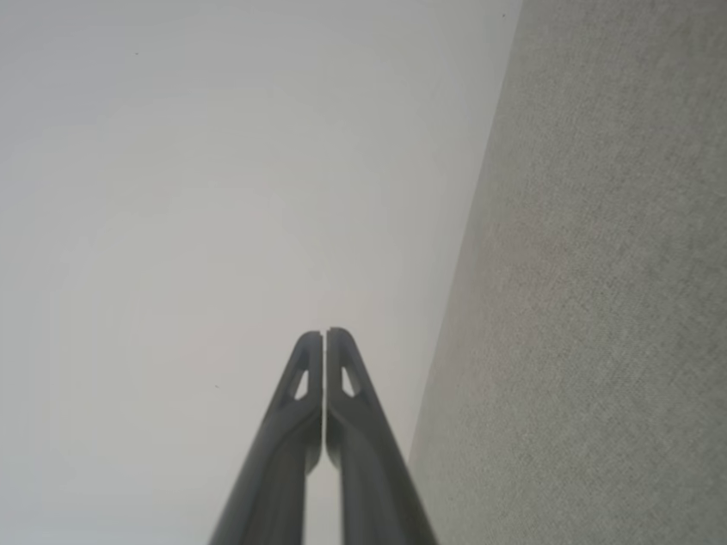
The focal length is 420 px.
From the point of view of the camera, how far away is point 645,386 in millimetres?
185

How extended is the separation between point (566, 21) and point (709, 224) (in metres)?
0.163

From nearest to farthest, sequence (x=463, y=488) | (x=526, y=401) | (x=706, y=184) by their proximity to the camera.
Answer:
1. (x=706, y=184)
2. (x=526, y=401)
3. (x=463, y=488)

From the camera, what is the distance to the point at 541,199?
0.273 metres

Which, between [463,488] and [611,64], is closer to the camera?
[611,64]

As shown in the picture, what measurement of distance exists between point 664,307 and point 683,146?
0.201ft

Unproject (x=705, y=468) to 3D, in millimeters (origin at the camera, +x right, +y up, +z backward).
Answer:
(119, -69, -158)

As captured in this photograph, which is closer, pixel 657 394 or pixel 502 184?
pixel 657 394

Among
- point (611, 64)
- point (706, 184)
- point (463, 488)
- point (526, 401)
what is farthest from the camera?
point (463, 488)

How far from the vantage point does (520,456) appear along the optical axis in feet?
0.927

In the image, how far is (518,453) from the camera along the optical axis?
0.285 metres

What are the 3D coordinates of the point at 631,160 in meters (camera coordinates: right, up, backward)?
(0.116, 0.049, -0.195)

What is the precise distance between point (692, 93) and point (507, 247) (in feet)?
0.531

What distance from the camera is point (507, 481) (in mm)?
299

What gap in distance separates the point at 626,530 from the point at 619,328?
0.087 metres

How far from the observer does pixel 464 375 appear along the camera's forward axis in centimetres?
39.6

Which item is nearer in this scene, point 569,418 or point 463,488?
point 569,418

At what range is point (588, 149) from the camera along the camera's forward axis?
0.227 meters

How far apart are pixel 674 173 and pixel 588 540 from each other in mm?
174

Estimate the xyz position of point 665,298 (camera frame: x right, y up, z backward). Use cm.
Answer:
(11.7, -1.0, -17.6)

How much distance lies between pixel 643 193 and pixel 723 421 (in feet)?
0.296

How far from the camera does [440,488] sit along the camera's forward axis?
453 mm

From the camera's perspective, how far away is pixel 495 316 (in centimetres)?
33.0
